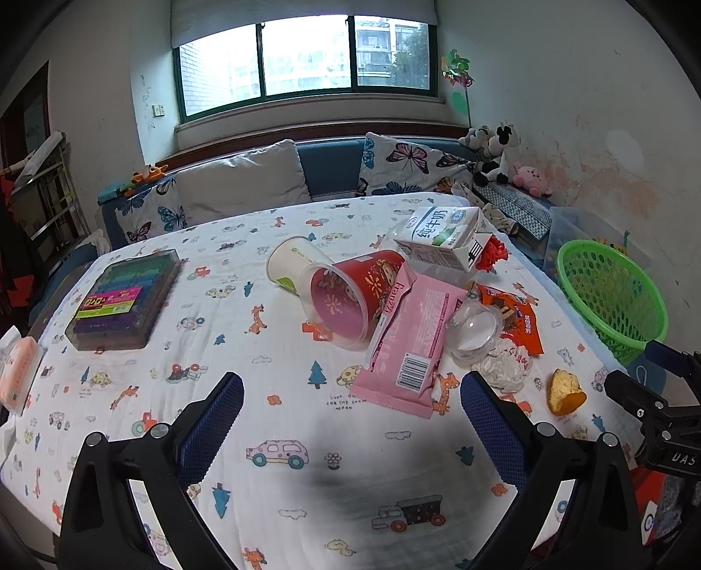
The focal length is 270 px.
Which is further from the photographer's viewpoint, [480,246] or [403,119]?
[403,119]

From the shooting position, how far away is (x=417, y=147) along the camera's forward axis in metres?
1.142

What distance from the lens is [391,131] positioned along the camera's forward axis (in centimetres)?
140.3

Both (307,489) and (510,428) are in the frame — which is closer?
(510,428)

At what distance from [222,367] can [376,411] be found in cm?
17.1

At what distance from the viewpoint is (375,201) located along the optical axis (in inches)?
23.80

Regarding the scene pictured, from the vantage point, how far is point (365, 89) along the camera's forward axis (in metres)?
1.604

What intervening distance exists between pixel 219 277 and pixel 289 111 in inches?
67.56

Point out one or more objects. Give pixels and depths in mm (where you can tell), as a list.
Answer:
- white paper cup (287,263): 325 mm
- milk carton (443,237): 270 mm
- clear plastic cup (476,327)
- pink pack (18,373)
- green basket (611,292)
- orange peel (563,393): 192 mm

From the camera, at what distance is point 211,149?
50.56 inches

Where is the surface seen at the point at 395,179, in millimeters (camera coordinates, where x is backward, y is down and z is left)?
(-1159, -553, -213)

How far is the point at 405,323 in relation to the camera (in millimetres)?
227

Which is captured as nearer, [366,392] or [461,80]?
[366,392]

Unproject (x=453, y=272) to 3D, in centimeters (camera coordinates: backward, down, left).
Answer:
(-31.5, -3.2, -12.7)

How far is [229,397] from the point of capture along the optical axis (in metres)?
0.097

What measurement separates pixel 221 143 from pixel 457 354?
1.670 m

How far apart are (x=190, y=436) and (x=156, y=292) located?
1.256ft

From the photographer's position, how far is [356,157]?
1.189 meters
